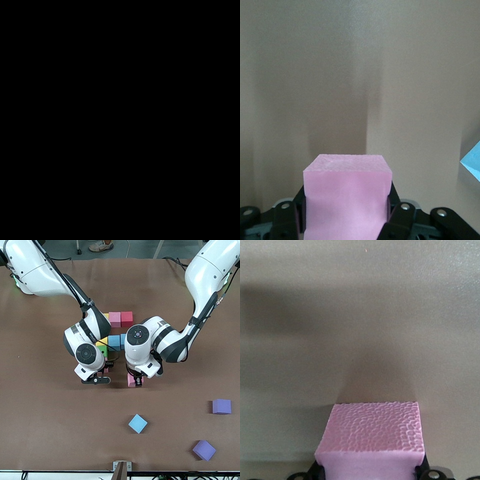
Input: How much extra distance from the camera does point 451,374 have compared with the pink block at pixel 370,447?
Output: 3.3cm
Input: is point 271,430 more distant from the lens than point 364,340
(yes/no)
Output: Yes
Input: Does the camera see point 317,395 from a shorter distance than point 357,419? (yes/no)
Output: No
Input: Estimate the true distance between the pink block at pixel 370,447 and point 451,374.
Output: 7.5cm
